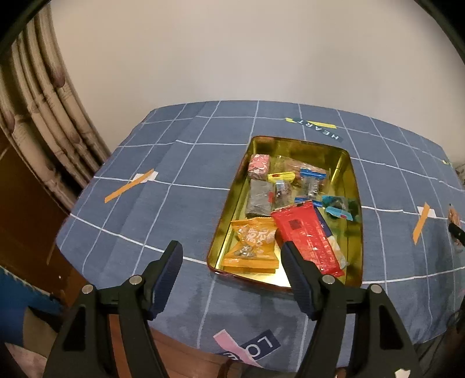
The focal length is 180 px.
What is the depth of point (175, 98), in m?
0.55
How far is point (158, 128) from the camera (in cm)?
47.4
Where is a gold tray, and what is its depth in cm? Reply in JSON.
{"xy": [334, 159], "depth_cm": 27.8}
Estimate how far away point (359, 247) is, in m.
0.17
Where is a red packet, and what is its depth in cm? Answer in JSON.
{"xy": [298, 222], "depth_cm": 21.0}
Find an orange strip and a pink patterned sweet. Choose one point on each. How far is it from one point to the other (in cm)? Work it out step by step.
Orange strip: pixel (142, 177), depth ≈ 34.7 cm
Pink patterned sweet: pixel (259, 166), depth ≈ 28.4 cm
Difference across the image ≈ 23.3 cm
Depth difference = 34.7 - 28.4 = 6.3 cm
Distance = √(difference across the image² + depth difference²) = √(23.3² + 6.3²) = 24.1 cm
